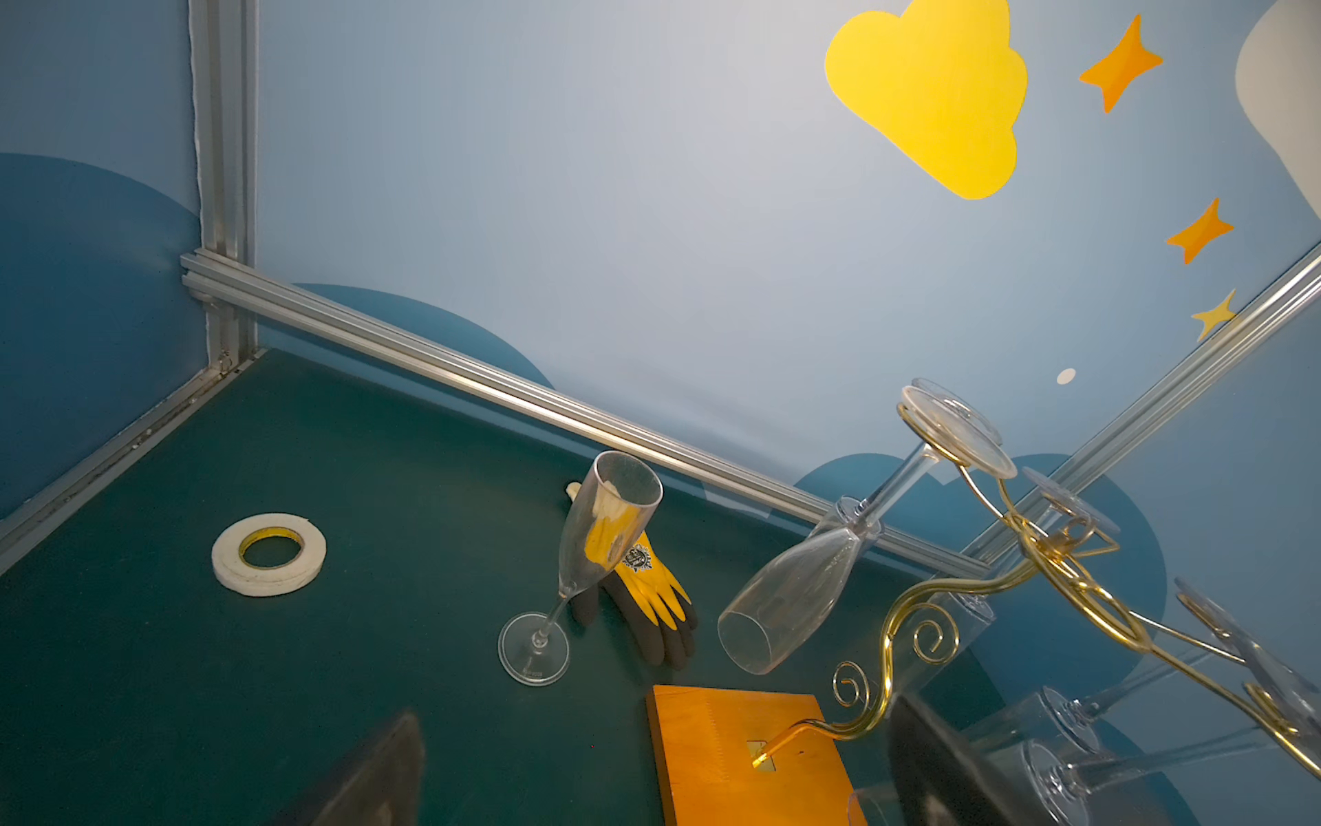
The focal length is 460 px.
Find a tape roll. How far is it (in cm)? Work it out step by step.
Pixel: (254, 580)
Endpoints: (267, 513), (271, 595)
Size in the image = sqrt((271 - 267)^2 + (595 - 513)^2) = 82 px
Physical size: about 7.0 cm
Distance from the camera = focal length * physical size / size in the image = 460 * 7.0 / 82 = 39.3 cm
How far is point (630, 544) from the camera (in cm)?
34.4
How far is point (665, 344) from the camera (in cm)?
59.6
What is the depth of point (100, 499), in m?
0.354
